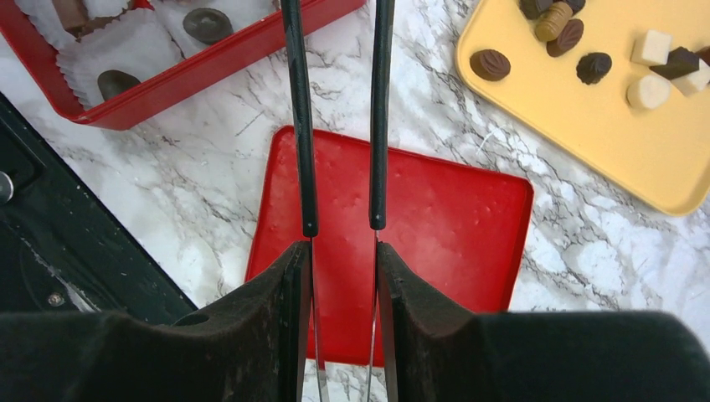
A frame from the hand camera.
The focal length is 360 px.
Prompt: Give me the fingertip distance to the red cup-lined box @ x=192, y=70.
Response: 0.19m

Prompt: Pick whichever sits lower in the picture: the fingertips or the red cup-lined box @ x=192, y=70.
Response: the fingertips

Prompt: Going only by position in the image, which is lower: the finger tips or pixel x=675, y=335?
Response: pixel x=675, y=335

